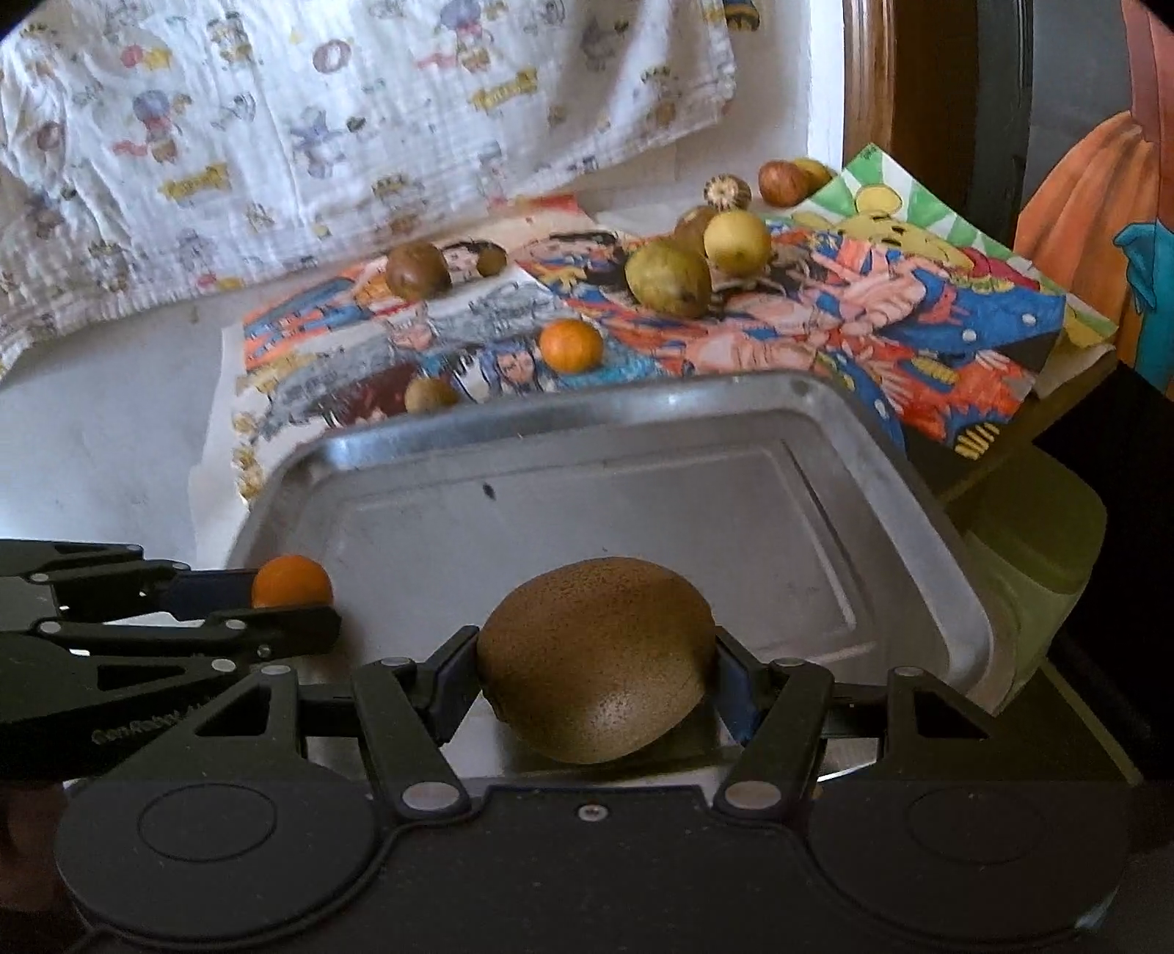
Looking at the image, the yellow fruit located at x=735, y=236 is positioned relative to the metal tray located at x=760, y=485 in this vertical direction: up.
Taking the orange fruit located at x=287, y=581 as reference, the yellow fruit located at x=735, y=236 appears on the right side in the photo.
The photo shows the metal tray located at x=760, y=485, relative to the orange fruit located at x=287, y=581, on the right.
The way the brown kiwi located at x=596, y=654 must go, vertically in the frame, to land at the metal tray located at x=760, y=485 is up.
